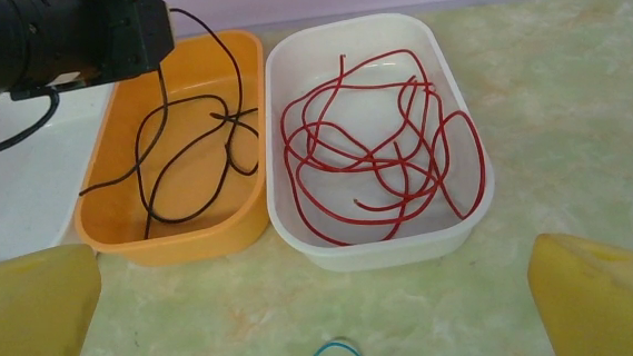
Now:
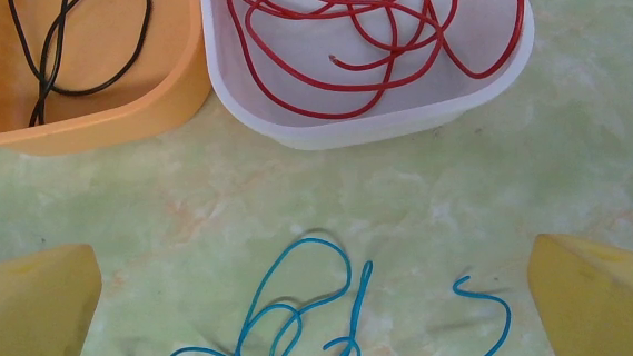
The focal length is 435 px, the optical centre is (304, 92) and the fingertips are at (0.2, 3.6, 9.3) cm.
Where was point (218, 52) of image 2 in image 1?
[275, 194]
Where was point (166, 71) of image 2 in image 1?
[237, 207]
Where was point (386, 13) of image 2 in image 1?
[401, 169]
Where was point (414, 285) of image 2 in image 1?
out of view
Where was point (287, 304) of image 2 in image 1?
out of view
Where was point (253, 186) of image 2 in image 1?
[294, 299]
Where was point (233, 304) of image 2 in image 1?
out of view
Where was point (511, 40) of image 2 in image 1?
[478, 191]
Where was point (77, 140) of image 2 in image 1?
[173, 253]
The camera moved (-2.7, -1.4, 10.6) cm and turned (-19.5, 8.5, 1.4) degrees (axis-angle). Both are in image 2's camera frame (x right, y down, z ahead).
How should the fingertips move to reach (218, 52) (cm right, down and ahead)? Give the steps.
Match in image 1: (275, 194)
Lens distortion: small
Corrected for the turn = (275, 194) rotated by (19.5, -8.5, -1.4) degrees = (210, 46)
Shift in x = 210 - 218 = -8 px, too small to triangulate
Depth by eye: about 22.2 cm
Right of the camera = (x - centre x) * depth / focal length = (218 - 304) * 22.2 / 435 = -4.4 cm
Down from the camera = (y - centre y) * depth / focal length = (52 - 92) * 22.2 / 435 = -2.0 cm
Offset = (right, down, depth) - fingertips = (-4.4, -2.0, 22.2) - (0.2, 3.6, 9.3) = (-4.6, -5.6, 12.9) cm
Between the fingers? no
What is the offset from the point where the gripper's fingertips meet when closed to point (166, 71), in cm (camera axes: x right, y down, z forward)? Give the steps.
Match in image 1: (237, 207)
Lens distortion: small, but there's too little parallax to triangulate reliably
Depth by eye: about 29.0 cm
Right of the camera = (x - centre x) * depth / focal length = (166 - 304) * 29.0 / 435 = -9.2 cm
Down from the camera = (y - centre y) * depth / focal length = (71 - 92) * 29.0 / 435 = -1.4 cm
Offset = (right, down, depth) - fingertips = (-9.2, -1.4, 29.0) - (0.2, 3.6, 9.3) = (-9.4, -5.0, 19.7) cm
Between the fingers? no
